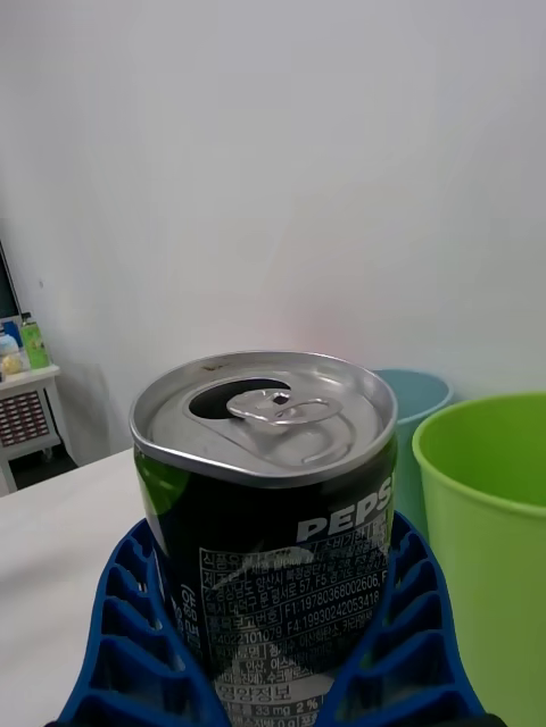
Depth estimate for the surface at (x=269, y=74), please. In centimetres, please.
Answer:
Roughly 50.1 centimeters
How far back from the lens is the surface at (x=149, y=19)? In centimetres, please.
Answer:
Roughly 66.6 centimeters
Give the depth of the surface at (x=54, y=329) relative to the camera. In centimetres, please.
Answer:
Roughly 202.5 centimeters
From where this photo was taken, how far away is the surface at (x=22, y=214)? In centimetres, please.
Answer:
Roughly 186.7 centimeters
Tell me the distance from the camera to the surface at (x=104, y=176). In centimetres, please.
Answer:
Roughly 100.2 centimeters
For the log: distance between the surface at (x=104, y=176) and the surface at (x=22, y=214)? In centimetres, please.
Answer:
Roughly 111.4 centimeters
